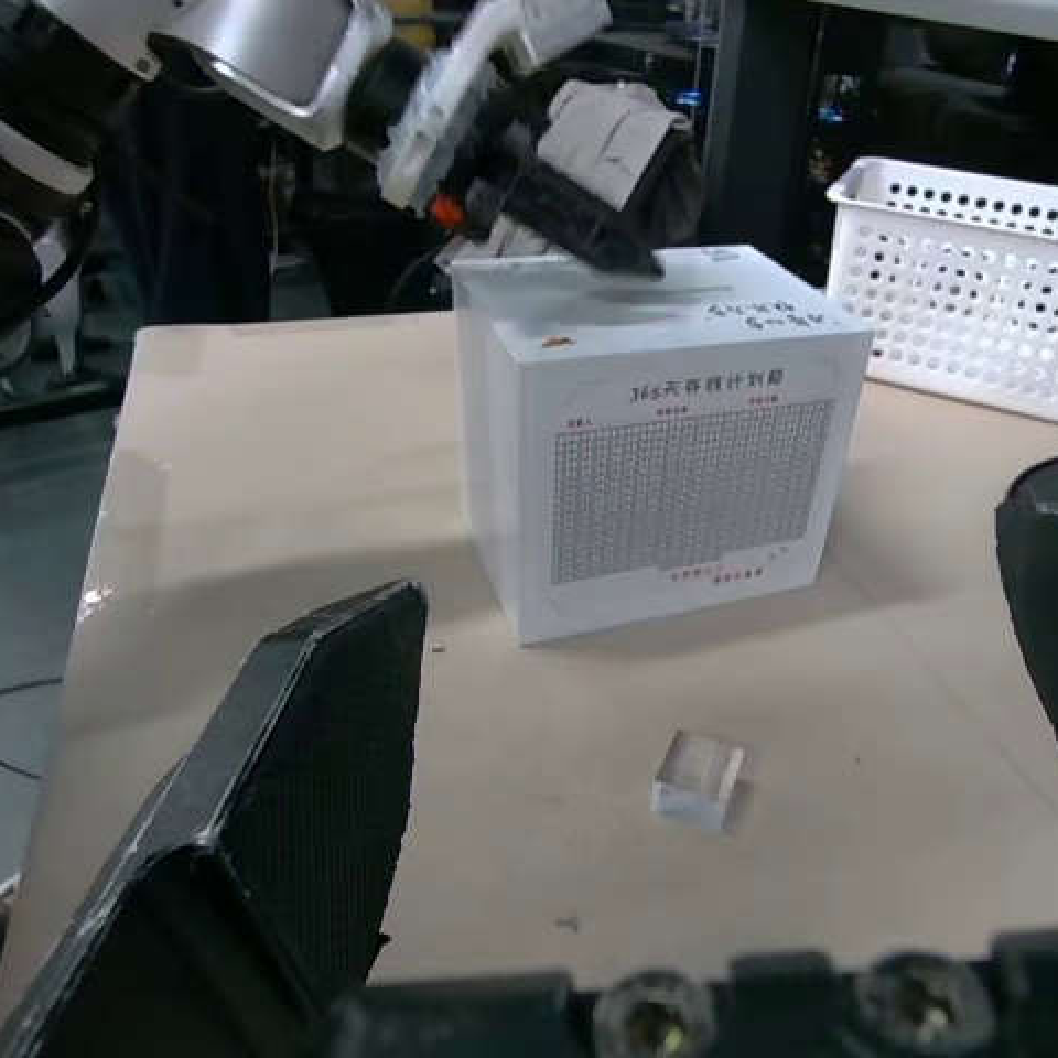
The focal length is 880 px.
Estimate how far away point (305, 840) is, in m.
0.068
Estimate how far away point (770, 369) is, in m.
0.376
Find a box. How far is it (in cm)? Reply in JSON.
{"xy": [657, 424], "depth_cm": 37.2}
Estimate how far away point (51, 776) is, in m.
0.323
